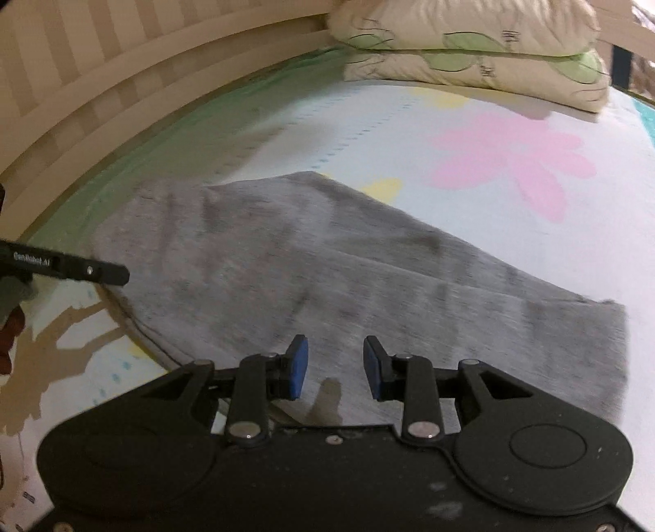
Question: Along the camera's viewing axis, how much farther is point column 252, row 72 than point column 162, row 256?
Answer: About 16.5 inches further away.

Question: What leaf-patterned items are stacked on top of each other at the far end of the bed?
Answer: Pillows

Question: At what distance from the camera does point column 199, row 126 appear?
Answer: Close to 24.5 inches.

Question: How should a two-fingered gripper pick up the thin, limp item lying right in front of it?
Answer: Pinch a fold or edge, lift gently

Question: Distance, the bed sheet at column 471, row 135 to point column 162, row 256?
Answer: About 17.5 inches, straight-line.

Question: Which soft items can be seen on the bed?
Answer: Grey cloth, two pillows, floral sheet

Question: Tell me the distance between the camera and the bed sheet at column 471, row 135.
Answer: It's roughly 14.8 inches from the lens.

